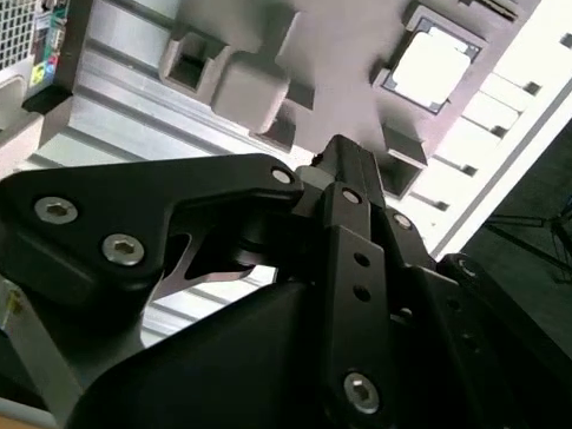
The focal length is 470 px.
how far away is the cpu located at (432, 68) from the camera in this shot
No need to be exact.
31 cm

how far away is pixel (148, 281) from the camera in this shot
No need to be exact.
8 cm

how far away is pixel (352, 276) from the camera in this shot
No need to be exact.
9 cm

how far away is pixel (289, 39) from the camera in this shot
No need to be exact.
33 cm

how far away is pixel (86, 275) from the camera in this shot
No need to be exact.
7 cm

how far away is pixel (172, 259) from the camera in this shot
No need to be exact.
10 cm

